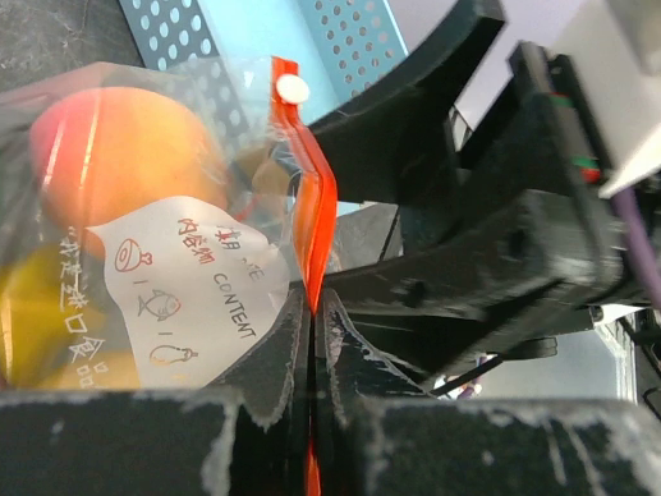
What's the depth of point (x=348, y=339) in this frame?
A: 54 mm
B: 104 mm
B: 104 mm
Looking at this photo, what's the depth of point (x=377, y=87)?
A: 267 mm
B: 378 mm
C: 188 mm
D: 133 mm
C: 188 mm
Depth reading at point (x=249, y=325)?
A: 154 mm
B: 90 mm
A: 154 mm
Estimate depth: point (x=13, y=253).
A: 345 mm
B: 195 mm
B: 195 mm
